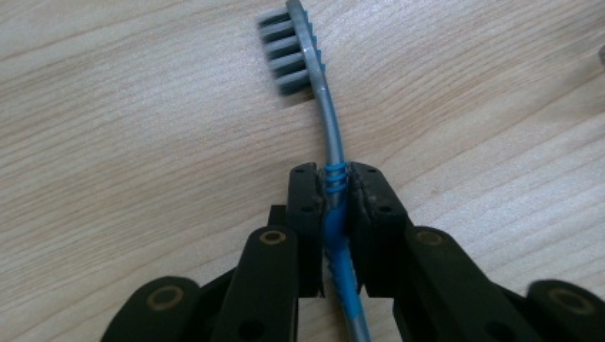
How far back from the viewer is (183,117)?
0.364 ft

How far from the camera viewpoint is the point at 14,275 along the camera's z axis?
0.374 feet

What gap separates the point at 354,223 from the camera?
8.3cm

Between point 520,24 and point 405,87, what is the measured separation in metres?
0.04

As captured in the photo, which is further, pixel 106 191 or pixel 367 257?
pixel 106 191

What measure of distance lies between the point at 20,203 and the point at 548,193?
0.628 feet

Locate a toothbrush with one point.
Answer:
[324, 113]

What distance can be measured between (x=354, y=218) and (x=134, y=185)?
8.1 centimetres

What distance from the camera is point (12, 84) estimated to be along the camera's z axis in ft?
0.37

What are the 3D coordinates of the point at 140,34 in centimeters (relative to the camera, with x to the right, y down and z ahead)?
(-5.8, -4.9, 11.0)

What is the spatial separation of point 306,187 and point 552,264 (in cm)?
9.7

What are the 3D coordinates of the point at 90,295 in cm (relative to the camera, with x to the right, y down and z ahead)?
(-7.9, 4.6, 11.4)

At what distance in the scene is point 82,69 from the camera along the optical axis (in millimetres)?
111

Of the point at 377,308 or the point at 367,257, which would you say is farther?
the point at 377,308

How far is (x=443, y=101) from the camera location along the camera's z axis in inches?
4.29

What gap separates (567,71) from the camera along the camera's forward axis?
0.11m

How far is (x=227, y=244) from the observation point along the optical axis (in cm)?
11.2

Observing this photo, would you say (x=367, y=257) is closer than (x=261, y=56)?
Yes
